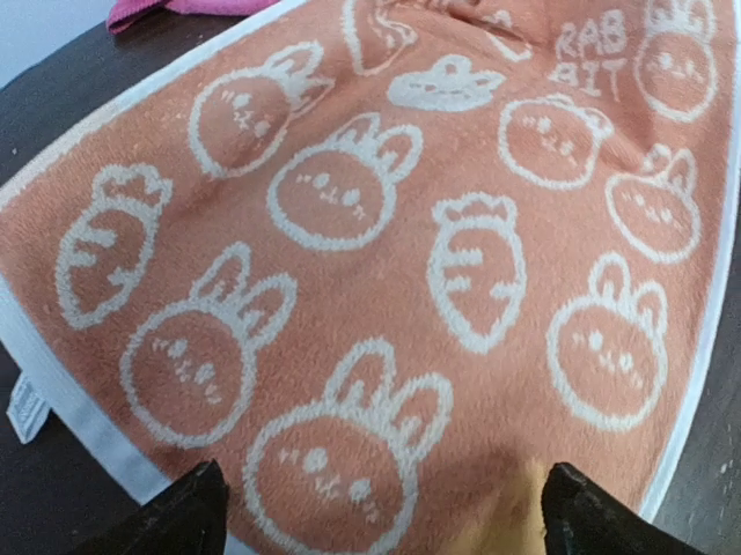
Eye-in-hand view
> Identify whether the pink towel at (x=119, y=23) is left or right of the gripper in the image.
left
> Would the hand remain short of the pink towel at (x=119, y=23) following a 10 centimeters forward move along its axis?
yes
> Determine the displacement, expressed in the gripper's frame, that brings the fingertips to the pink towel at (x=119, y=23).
20.7 centimeters left, 19.0 centimeters up and 21.0 centimeters forward
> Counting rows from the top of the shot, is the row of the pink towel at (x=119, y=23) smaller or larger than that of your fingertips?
smaller
